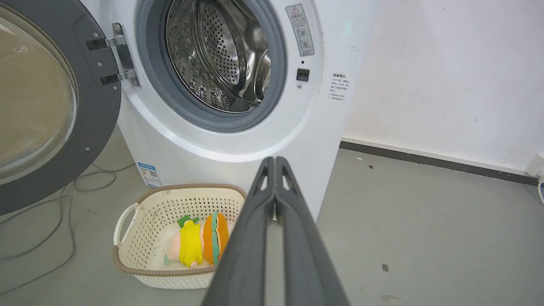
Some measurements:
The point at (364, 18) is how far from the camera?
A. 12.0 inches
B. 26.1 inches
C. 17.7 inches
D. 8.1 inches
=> A
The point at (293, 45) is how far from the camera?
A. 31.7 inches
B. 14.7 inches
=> B
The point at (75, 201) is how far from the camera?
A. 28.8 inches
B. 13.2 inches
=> A
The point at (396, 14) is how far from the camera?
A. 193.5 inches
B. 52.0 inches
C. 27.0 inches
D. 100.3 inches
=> C
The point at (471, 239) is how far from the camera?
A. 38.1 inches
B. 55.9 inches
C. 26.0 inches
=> C
